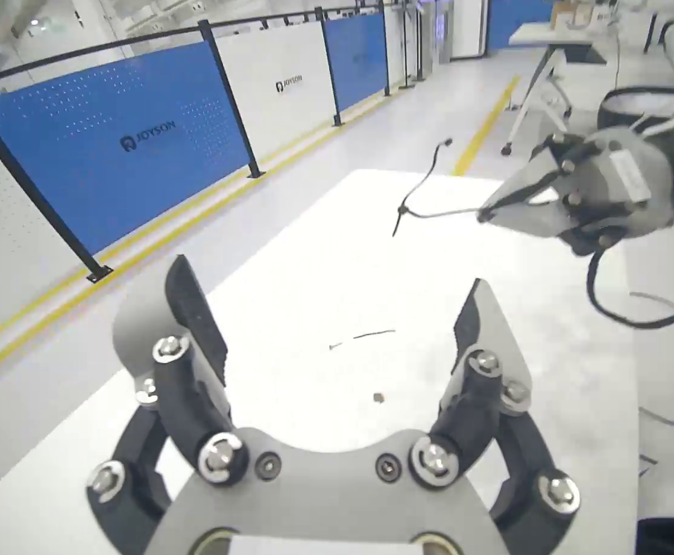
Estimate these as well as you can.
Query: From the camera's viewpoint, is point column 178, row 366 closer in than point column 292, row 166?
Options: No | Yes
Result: Yes
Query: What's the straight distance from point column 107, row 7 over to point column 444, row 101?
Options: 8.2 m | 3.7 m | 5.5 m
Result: 5.5 m
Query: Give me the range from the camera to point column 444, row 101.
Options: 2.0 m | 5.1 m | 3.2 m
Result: 3.2 m
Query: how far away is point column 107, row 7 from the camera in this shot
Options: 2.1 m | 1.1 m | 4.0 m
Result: 4.0 m
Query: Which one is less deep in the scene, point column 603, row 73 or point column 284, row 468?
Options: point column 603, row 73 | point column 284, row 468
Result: point column 284, row 468
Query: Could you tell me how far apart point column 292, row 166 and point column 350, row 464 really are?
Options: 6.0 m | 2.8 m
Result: 2.8 m
